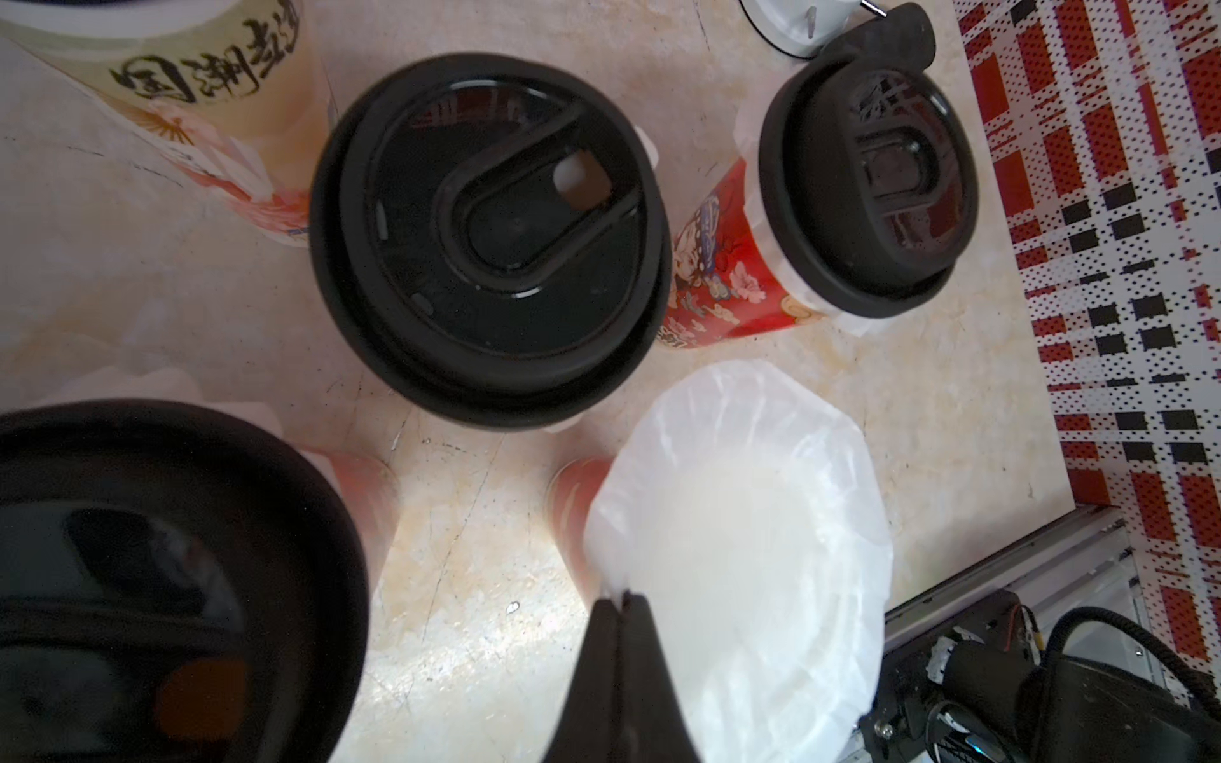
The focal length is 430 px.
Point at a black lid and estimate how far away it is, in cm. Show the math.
Pixel: (493, 266)
Opposite edges: (463, 421), (517, 60)
Apparent size = √((517 - 463)² + (421 - 60)²) = 365 px
Actual size ≈ 7.8 cm
Depth = focal length · actual size / apparent size = 430 · 7.8 / 365 = 9.2 cm
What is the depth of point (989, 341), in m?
0.439
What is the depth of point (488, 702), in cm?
24.9
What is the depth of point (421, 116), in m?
0.093
